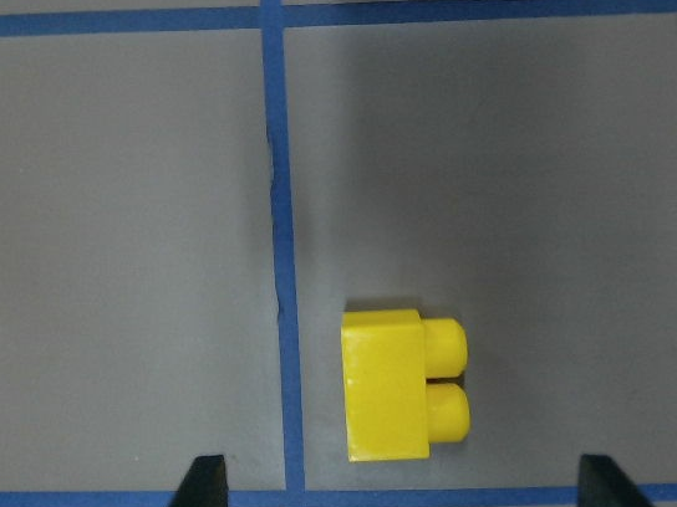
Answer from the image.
Question: So how far away from us is the spot at pixel (371, 111) in this picture (m)? Answer in a sentence.
Answer: Its depth is about 0.270 m.

Question: So how far away from us is the spot at pixel (527, 50) in this picture (m)? Answer in a sentence.
Answer: Its depth is about 0.261 m.

Question: So how far away from us is the spot at pixel (344, 106) in this picture (m)? Answer in a sentence.
Answer: Its depth is about 0.270 m.

Question: So how far away from us is the spot at pixel (336, 65) in this picture (m)? Answer in a sentence.
Answer: Its depth is about 0.268 m.

Question: So how far away from us is the spot at pixel (452, 383) in this picture (m)? Answer in a sentence.
Answer: Its depth is about 0.271 m.

Question: So how far away from us is the spot at pixel (549, 495) in this picture (m)? Answer in a sentence.
Answer: Its depth is about 0.288 m.

Question: Does the gap between the lens and the spot at pixel (357, 206) exceed 0.2 m? Reply YES or NO.
Answer: YES

